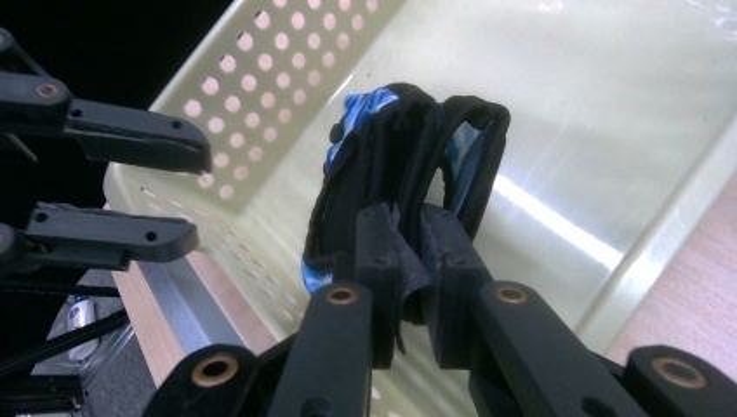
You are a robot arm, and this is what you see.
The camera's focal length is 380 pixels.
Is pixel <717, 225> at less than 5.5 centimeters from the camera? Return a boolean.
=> false
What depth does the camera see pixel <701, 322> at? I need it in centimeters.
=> The camera is 12.9 centimeters from pixel <701, 322>.
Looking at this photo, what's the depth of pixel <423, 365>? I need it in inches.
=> 6.5 inches, roughly.
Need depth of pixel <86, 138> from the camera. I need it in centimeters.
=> Its depth is about 12.2 centimeters.
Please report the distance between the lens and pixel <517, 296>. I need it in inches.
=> 2.7 inches from the camera.
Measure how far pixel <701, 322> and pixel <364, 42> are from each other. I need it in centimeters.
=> Roughly 22.6 centimeters in a straight line.
